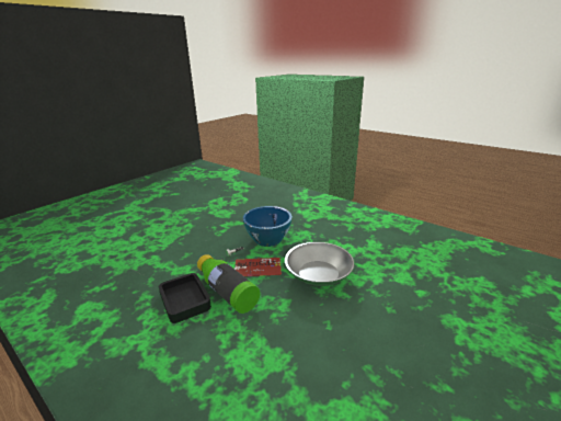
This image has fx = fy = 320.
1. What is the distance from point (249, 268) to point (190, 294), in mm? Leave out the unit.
118
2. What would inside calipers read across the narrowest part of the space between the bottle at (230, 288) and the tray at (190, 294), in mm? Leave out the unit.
7
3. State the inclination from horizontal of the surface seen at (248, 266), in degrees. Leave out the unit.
0
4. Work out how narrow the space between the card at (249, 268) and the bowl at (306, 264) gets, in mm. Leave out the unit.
24
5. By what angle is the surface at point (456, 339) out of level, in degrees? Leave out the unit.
0
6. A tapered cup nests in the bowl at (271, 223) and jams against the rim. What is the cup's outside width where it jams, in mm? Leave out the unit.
93
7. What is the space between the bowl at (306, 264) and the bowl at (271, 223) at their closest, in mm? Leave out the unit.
51
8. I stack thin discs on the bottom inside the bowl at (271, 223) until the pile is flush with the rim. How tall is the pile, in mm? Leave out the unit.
51
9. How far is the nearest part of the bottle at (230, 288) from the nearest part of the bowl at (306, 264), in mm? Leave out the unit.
64
